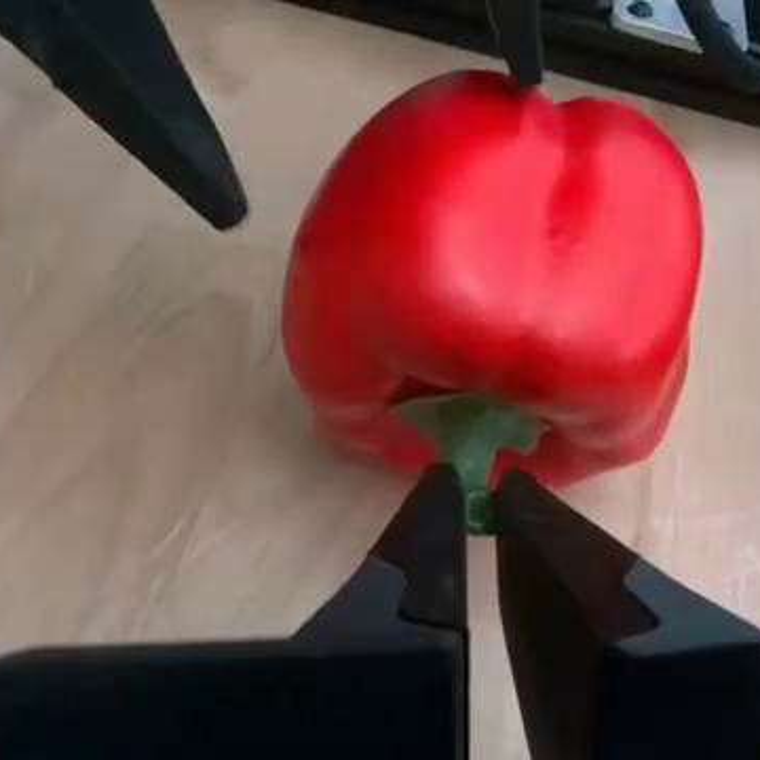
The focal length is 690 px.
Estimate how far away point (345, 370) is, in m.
0.113
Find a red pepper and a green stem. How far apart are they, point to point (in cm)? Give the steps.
Red pepper: pixel (495, 271), depth ≈ 10.0 cm
Green stem: pixel (476, 425), depth ≈ 11.3 cm
Gap across the image ≈ 2.3 cm
Depth gap = 11.3 - 10.0 = 1.3 cm
Total distance = √(gap across the image² + depth gap²) = √(2.3² + 1.3²) = 2.6 cm
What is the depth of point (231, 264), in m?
0.183
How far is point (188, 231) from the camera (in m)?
0.188
